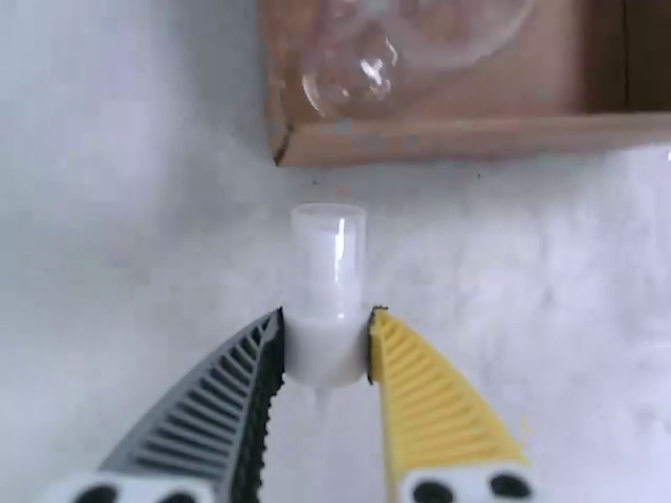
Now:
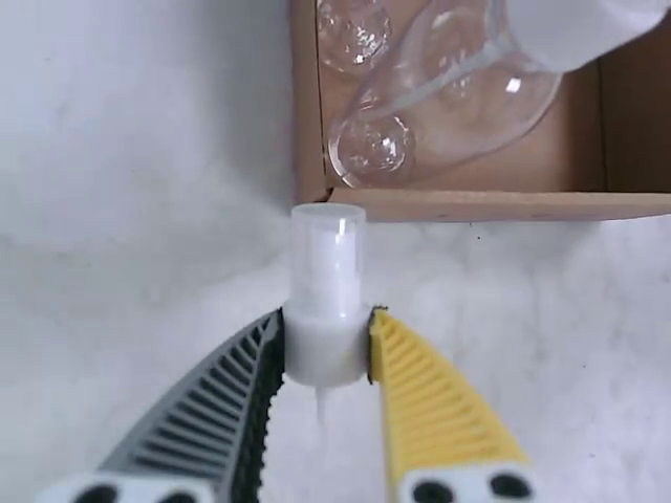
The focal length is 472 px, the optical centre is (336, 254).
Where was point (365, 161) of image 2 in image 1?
[344, 91]
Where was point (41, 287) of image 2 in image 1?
out of view
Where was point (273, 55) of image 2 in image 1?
out of view
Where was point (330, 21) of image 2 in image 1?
out of view
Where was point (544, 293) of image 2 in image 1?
[555, 231]
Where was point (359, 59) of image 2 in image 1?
out of view
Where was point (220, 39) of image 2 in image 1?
out of view
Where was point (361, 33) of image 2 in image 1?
out of view
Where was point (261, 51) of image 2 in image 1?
out of view
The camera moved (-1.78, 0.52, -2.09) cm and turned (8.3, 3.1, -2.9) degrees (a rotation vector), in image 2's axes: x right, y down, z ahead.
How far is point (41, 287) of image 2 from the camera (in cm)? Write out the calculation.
Same point in image 1: out of view, so can't triangulate
Estimated depth ≈ 17.8 cm
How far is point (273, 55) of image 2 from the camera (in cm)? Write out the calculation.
Same point in image 1: out of view, so can't triangulate
Estimated depth ≈ 21.2 cm
